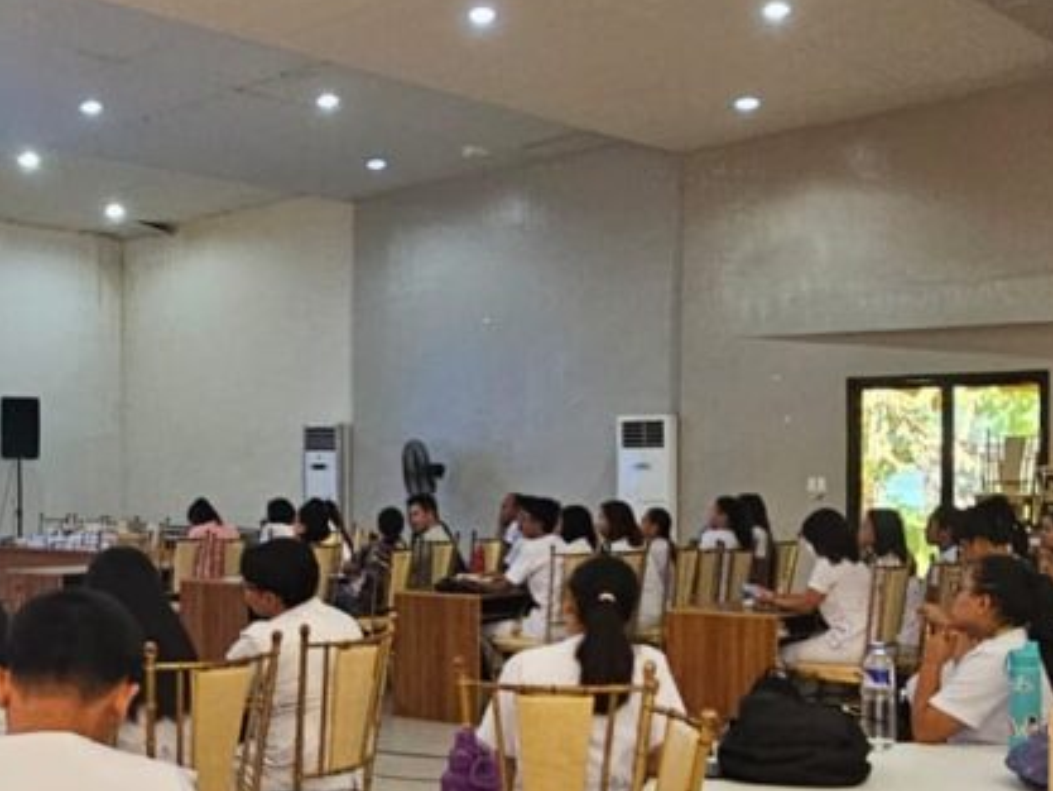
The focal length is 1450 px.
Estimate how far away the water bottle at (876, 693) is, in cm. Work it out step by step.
Opposite edges: (879, 640), (879, 745)
Physical size ≈ 27.2 cm
Size in the image = 745 - 640 = 105 px
Distance from the camera = focal length × physical size / size in the image = 1450 × 27.2 / 105 = 375.6 cm
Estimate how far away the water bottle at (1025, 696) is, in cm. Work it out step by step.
Opposite edges: (1026, 641), (1029, 735)
Physical size ≈ 20.9 cm
Size in the image = √((1029 - 1026)² + (735 - 641)²) = 94 px
Distance from the camera = focal length × physical size / size in the image = 1450 × 20.9 / 94 = 322.4 cm
